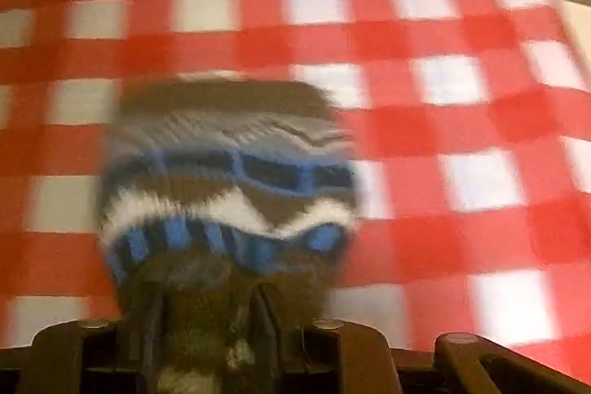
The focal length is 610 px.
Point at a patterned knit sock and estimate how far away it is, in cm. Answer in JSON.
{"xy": [229, 207], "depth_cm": 14.2}
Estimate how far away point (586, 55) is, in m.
0.68
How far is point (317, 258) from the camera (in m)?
0.14
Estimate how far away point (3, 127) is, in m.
0.27
